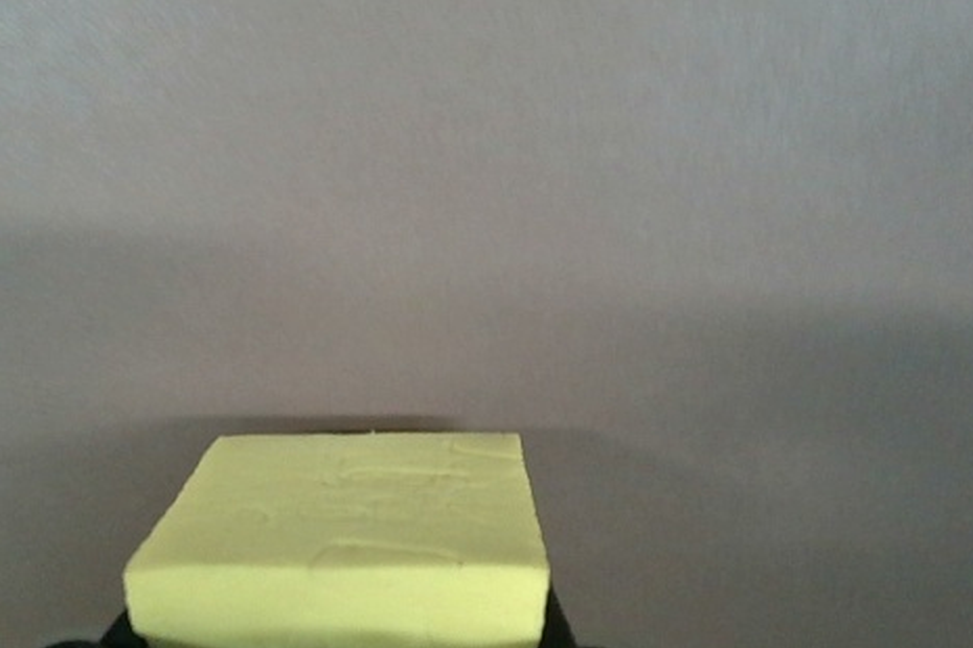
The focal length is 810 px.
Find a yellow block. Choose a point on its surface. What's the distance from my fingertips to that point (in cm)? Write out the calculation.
Where the fingertips would meet: pixel (355, 612), depth ≈ 16.4 cm
Yellow block: pixel (337, 594), depth ≈ 11.6 cm
Forward = object depth - fingertip depth = 11.6 - 16.4 = -4.8 cm
Right of the fingertips ≈ 0.1 cm
Down from the fingertips ≈ -2.1 cm
Straight-line distance = √(forward² + right² + down²) = √((-4.8)² + 0.1² + (-2.1)²) = 5.2 cm
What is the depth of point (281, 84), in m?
0.186
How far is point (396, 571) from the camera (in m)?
0.115
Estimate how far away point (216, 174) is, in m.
0.190
